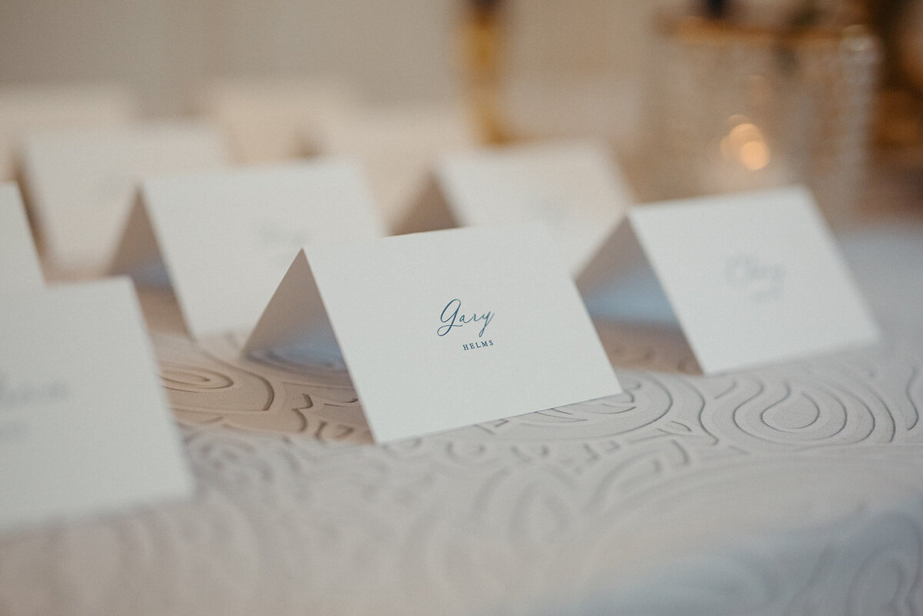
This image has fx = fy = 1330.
What's the camera's distance to the white place card near (x=441, y=327)? Use a full sentence. Seen from the camera, the white place card near (x=441, y=327) lies at a depth of 42 cm.
